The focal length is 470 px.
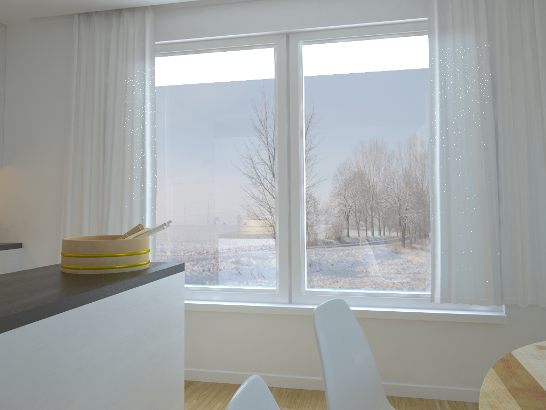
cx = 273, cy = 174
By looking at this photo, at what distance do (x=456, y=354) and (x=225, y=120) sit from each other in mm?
2206

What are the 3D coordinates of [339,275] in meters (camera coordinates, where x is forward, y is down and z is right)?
(3.25, 0.69, 0.46)

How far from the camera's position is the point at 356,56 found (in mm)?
3316

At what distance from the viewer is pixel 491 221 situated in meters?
2.87

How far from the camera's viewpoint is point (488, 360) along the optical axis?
2.93m

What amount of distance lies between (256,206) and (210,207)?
0.35 m

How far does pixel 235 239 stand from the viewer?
3.42 m

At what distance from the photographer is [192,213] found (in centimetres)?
351

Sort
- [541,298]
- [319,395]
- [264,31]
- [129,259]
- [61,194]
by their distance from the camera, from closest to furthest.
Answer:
[129,259], [541,298], [319,395], [264,31], [61,194]

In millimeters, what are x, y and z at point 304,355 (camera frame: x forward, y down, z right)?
(3175, 1214, 210)

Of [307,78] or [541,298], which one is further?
[307,78]

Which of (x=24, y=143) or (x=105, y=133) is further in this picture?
(x=24, y=143)

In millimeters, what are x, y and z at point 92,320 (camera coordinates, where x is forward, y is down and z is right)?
(1562, 481, -597)

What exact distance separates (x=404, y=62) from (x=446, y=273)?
143cm

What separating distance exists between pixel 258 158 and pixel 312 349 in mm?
1366

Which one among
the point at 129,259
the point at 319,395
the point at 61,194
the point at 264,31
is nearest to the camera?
the point at 129,259

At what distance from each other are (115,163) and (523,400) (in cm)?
296

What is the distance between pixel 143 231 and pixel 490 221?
6.66 feet

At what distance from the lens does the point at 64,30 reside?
3.74 meters

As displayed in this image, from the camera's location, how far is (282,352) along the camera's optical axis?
10.5 feet

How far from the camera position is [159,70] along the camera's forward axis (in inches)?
143

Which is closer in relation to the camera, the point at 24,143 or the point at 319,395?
the point at 319,395

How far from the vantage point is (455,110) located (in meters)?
2.98
